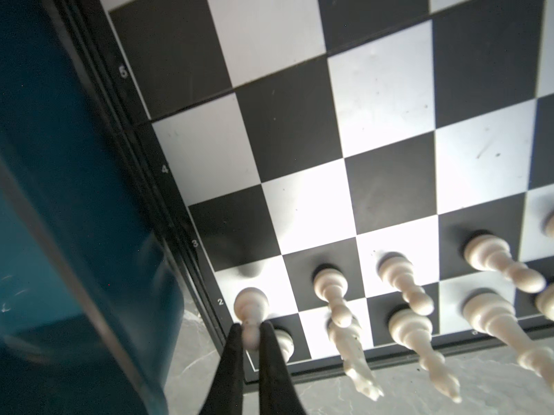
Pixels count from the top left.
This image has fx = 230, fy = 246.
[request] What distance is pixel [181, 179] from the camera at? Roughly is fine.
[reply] It's 10 centimeters away.
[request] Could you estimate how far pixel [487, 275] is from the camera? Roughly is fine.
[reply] It's 13 centimeters away.
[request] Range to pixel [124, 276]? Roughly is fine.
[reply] It's roughly 8 centimeters from the lens.
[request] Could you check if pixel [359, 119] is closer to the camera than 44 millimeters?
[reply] no
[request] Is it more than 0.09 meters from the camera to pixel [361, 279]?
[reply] yes
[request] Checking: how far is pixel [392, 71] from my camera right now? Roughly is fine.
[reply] Depth: 9 centimeters.
